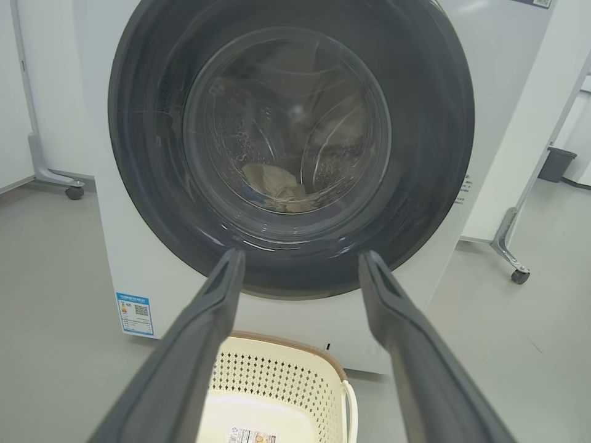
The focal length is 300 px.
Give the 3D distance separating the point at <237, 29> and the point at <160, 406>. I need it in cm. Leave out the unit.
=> 41.4
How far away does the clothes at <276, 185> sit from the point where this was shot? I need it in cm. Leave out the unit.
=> 49.9
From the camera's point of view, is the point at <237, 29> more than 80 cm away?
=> no
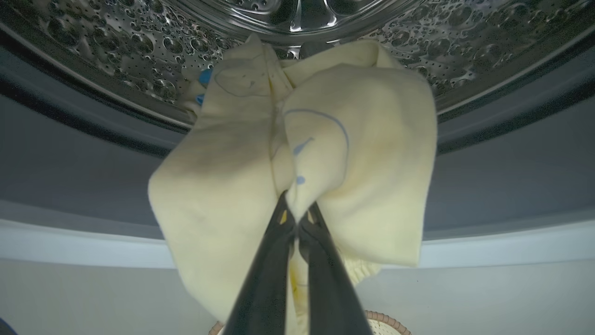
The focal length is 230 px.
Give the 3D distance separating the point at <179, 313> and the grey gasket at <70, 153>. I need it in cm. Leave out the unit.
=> 47.2
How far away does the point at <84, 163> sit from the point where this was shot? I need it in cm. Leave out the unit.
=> 10.4
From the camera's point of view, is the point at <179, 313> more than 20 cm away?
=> yes
